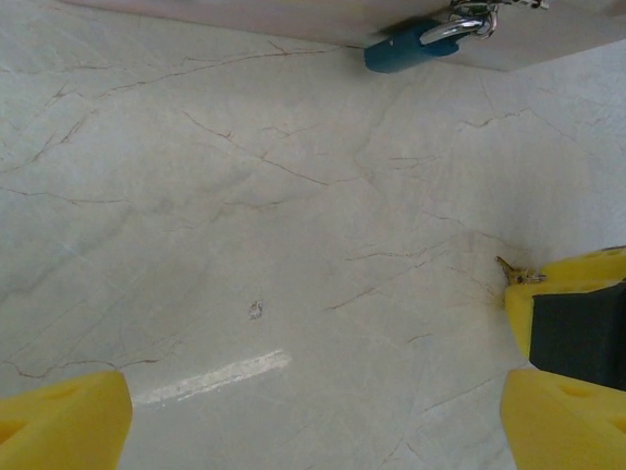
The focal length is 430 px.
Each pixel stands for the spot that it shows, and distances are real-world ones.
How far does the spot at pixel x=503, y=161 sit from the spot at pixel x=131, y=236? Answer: That's roughly 7.9 inches.
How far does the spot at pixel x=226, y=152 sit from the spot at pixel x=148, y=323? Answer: That's roughly 2.4 inches.
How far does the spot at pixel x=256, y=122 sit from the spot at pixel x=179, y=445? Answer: That's roughly 4.4 inches.
